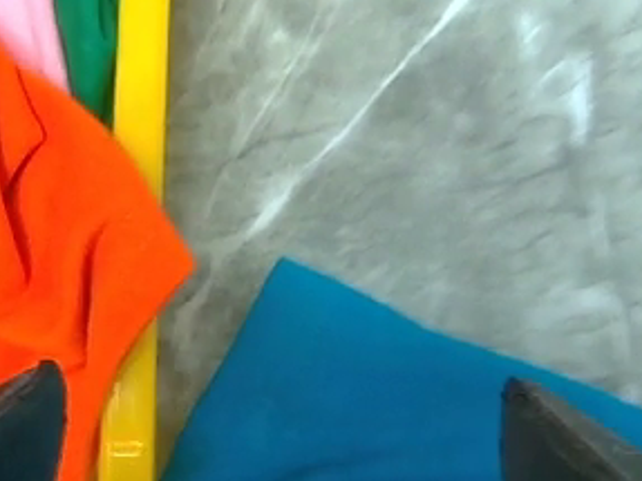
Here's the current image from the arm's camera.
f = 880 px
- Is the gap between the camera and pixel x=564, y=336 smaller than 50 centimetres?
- Yes.
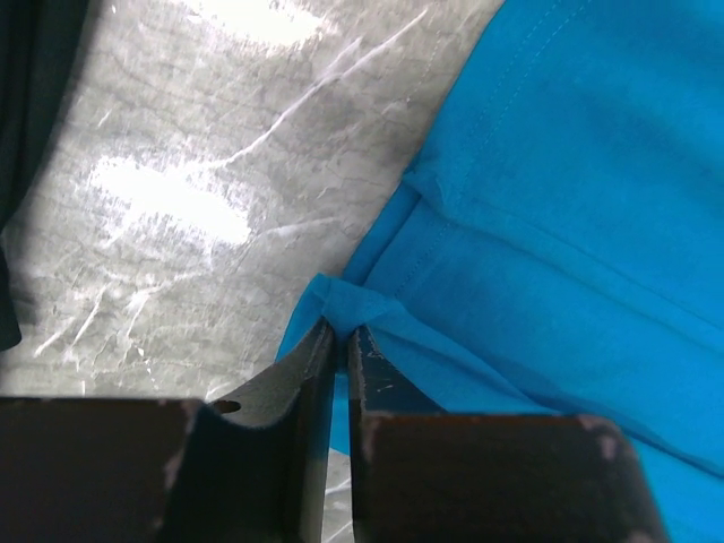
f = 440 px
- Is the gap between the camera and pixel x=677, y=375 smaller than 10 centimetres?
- No.
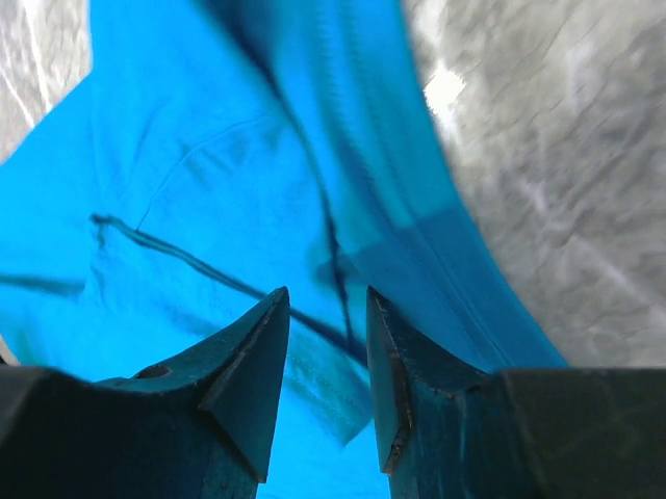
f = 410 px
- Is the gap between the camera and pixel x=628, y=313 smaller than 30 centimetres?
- Yes.
